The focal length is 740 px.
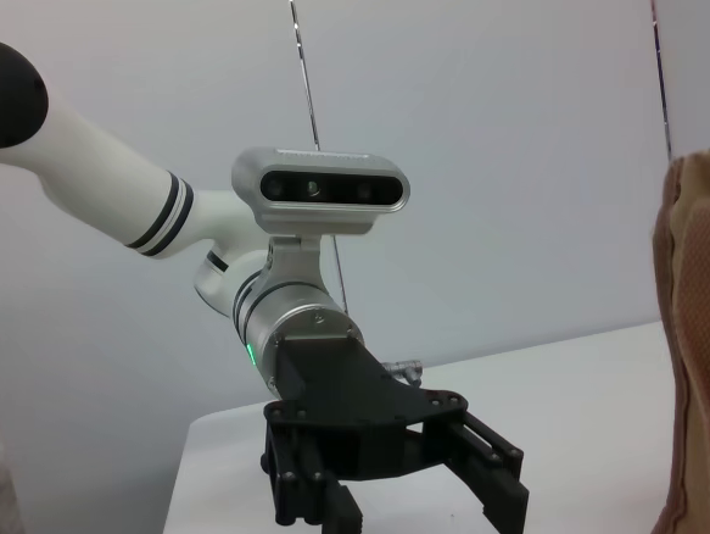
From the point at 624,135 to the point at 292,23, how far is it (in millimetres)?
390

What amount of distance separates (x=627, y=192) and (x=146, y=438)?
619mm

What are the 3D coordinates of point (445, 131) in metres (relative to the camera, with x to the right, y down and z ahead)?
(0.099, -0.149, 0.811)

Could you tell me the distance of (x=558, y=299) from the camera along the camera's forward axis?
0.852 meters

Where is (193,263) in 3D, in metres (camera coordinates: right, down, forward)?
(-0.182, -0.003, 0.827)

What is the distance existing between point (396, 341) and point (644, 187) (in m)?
0.336

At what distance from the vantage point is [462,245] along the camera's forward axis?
829mm

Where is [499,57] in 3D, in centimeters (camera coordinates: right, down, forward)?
(15.9, -22.9, 81.1)

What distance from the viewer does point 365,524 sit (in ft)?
1.712

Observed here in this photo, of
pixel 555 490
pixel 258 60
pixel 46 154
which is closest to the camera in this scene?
pixel 46 154

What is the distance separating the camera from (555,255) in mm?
846

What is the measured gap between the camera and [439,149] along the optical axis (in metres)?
0.812

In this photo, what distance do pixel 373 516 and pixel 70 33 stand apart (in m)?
0.557

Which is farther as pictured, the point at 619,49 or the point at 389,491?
the point at 619,49

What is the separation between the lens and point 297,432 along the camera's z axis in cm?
30.9

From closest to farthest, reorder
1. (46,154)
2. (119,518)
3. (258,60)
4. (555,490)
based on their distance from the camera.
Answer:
(46,154), (555,490), (258,60), (119,518)

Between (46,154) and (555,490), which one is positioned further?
(555,490)

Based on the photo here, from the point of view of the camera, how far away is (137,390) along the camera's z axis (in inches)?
33.15

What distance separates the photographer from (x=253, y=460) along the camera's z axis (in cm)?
69.0

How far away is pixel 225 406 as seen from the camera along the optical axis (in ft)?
2.799

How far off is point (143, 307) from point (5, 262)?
6.02 inches

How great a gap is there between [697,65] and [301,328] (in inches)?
23.94
